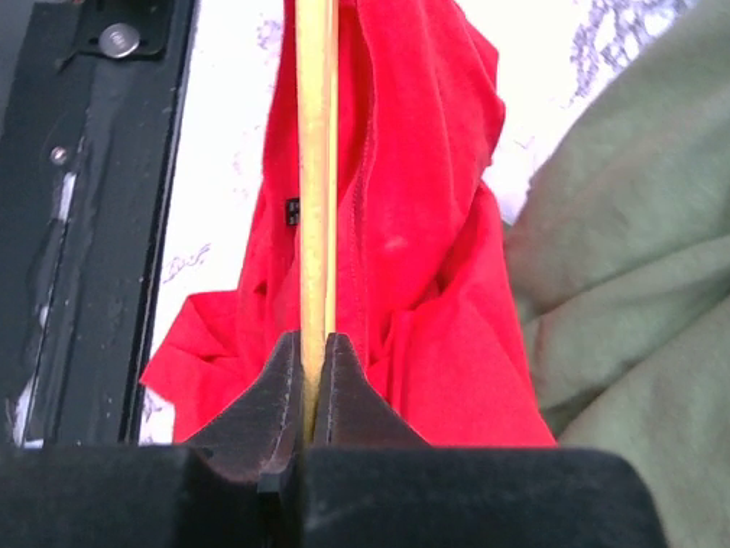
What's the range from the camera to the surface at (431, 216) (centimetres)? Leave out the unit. 27.6
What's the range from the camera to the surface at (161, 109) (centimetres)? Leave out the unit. 41.5
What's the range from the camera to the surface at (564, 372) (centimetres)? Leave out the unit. 25.9
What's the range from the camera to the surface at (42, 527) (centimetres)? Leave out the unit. 3.1
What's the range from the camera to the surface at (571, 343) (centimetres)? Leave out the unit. 25.5
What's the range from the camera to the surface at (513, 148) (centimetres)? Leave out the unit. 41.2
